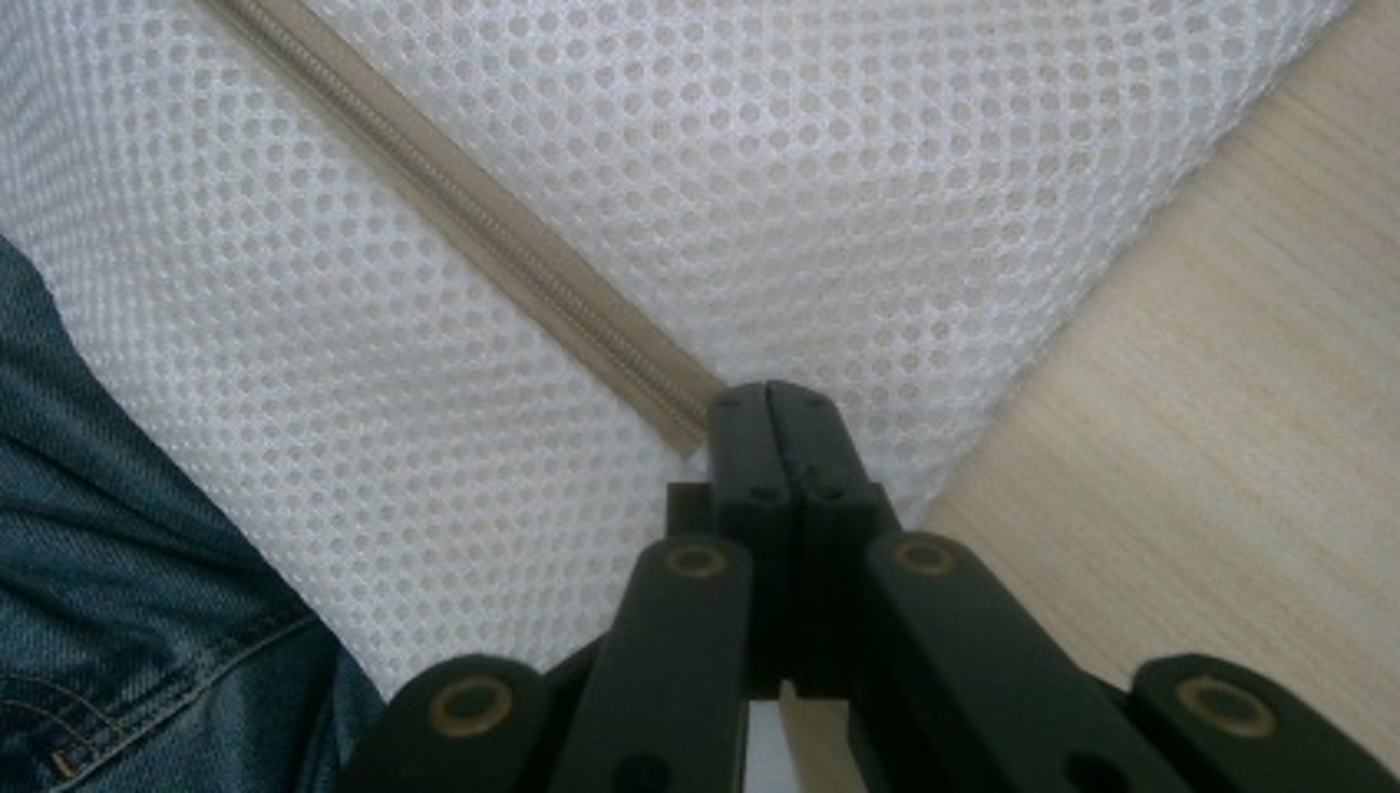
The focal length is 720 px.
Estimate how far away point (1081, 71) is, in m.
0.10
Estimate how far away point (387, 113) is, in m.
0.12
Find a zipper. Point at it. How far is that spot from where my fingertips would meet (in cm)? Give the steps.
Where the fingertips would meet: pixel (755, 438), depth: about 11.2 cm
Zipper: pixel (477, 213), depth: about 12.0 cm
Forward = object depth - fingertip depth = 12.0 - 11.2 = 0.8 cm
Right of the fingertips: about -4.6 cm
Down from the fingertips: about -3.7 cm
Straight-line distance = sqrt(forward^2 + right^2 + down^2) = sqrt(0.8^2 + (-4.6)^2 + (-3.7)^2) = 6.0 cm
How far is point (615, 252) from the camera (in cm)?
11.5
